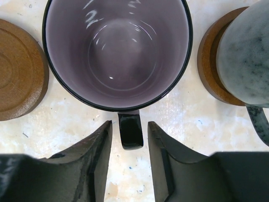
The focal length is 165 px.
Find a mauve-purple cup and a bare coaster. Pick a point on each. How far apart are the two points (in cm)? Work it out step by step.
Mauve-purple cup: pixel (118, 50), depth ≈ 17.9 cm
Bare coaster: pixel (19, 71), depth ≈ 17.6 cm
Offset across the image ≈ 10.9 cm
Depth offset = 17.9 - 17.6 = 0.3 cm
Straight-line distance = √(offset across the image² + depth offset²) = √(10.9² + 0.3²) = 10.9 cm
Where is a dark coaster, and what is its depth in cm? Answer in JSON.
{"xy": [209, 71], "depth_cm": 18.3}
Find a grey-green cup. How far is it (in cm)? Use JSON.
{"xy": [248, 54], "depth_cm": 12.0}
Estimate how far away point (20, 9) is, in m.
0.177
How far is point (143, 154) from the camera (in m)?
0.203
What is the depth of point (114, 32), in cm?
17.3
